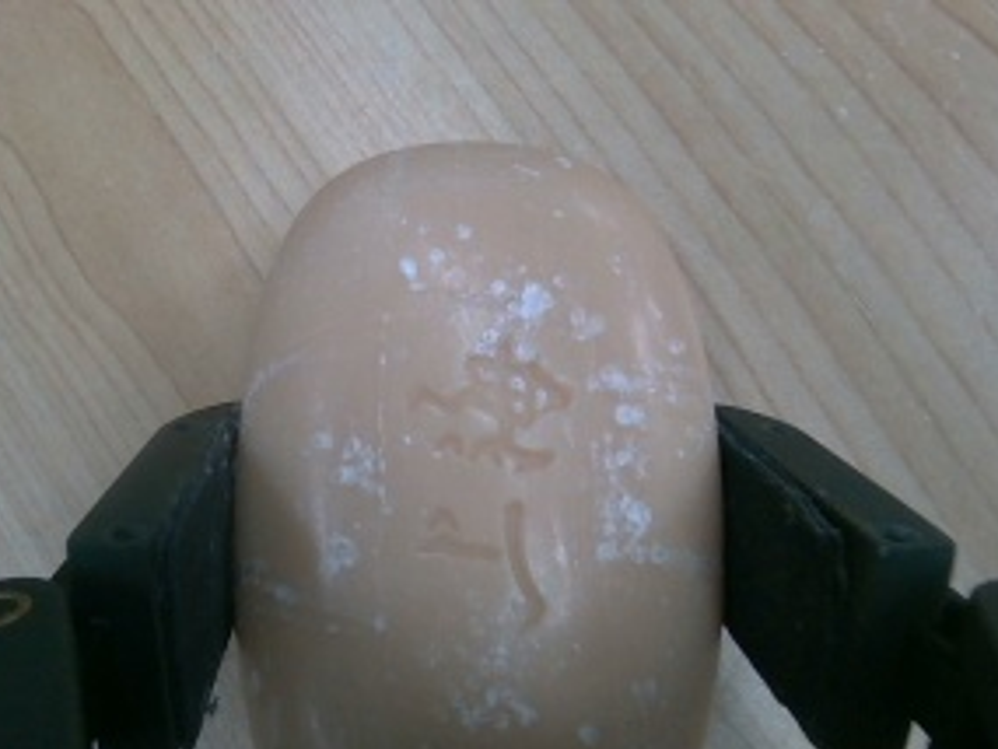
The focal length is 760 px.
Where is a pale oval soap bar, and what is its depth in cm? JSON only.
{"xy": [481, 572], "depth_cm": 7.0}
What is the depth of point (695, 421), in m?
0.079
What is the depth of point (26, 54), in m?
0.121
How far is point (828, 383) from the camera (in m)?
0.111
